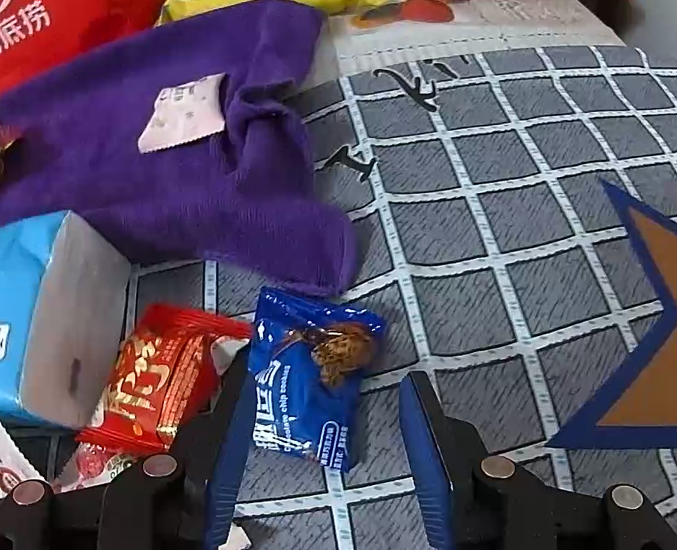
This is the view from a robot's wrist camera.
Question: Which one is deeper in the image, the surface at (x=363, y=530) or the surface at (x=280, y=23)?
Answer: the surface at (x=280, y=23)

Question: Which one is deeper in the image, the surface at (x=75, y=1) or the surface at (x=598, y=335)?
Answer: the surface at (x=75, y=1)

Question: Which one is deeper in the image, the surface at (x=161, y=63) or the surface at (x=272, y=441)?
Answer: the surface at (x=161, y=63)

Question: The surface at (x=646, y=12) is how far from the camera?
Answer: about 32.3 centimeters

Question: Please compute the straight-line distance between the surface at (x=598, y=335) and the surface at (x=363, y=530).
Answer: about 11.1 centimeters

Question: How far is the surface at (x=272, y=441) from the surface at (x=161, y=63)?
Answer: about 29.0 centimeters

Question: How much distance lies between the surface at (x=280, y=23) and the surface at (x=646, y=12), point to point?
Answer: about 38.7 centimeters

